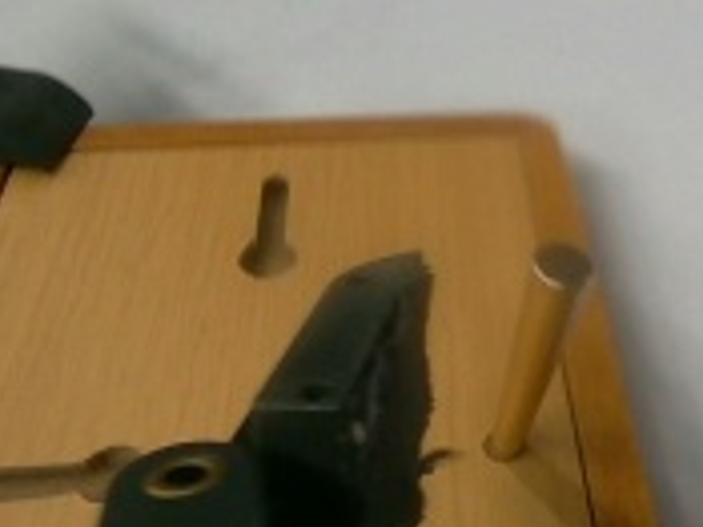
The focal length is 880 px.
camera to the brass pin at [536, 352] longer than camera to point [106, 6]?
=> No
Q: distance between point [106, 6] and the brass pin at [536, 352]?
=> Roughly 14.8 in
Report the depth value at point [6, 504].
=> Roughly 5.2 in
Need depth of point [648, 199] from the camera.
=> Roughly 7.2 in
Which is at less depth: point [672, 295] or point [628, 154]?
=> Point [672, 295]
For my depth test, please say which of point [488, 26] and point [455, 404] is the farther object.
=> Point [488, 26]
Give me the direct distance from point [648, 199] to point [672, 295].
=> Roughly 1.1 in
